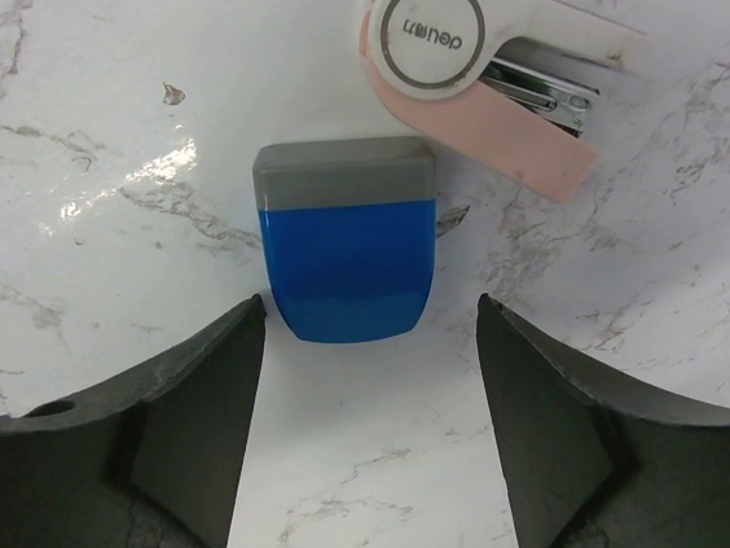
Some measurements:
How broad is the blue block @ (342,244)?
About 4cm.
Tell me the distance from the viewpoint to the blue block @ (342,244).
About 12cm.
